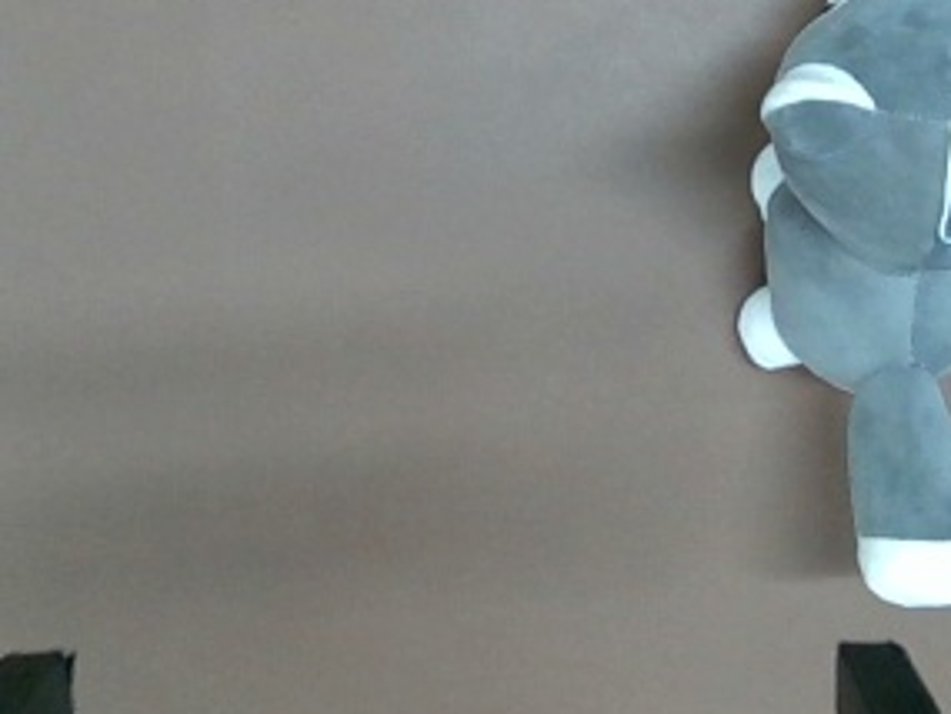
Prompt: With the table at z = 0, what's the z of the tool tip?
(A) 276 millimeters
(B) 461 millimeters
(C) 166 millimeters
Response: B

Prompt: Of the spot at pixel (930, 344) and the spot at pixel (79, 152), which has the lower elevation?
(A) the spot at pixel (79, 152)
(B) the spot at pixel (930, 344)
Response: A

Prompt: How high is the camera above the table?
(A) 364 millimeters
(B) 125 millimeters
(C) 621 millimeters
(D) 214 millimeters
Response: C

